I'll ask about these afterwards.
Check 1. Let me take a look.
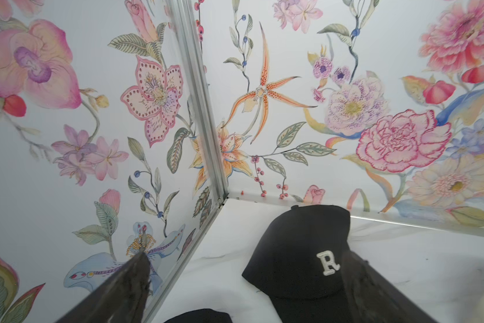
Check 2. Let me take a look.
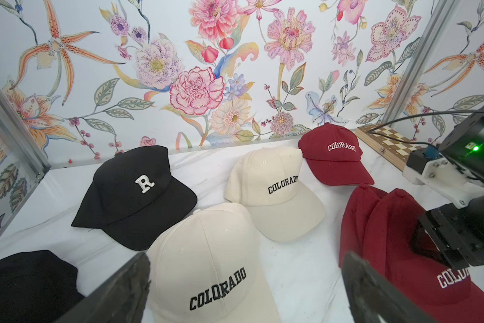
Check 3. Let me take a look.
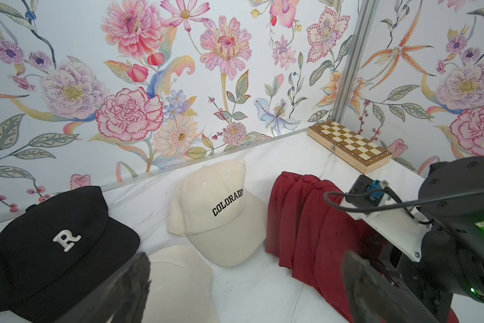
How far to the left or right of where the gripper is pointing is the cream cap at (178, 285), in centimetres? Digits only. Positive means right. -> -8.9
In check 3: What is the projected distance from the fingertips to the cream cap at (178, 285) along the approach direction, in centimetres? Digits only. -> 9.3
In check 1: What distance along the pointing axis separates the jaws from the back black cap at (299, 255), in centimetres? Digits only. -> 15.3
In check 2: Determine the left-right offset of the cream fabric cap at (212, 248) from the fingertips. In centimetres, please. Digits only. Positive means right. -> -4.7
